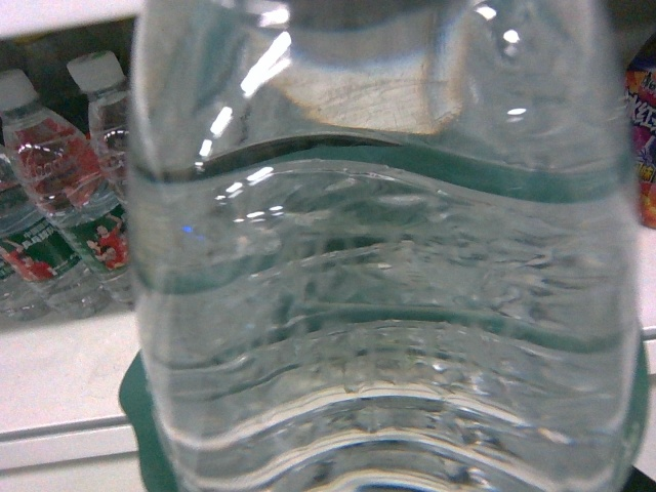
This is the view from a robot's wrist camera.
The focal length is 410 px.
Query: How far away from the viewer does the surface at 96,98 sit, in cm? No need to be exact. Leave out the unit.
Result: 28
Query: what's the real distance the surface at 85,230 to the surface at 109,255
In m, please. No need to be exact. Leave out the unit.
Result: 0.03
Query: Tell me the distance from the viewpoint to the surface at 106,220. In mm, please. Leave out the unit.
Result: 335
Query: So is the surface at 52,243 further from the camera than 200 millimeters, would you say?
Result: Yes.
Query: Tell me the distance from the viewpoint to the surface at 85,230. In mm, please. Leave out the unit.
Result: 338
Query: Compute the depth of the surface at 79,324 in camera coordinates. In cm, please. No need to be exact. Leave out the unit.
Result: 45
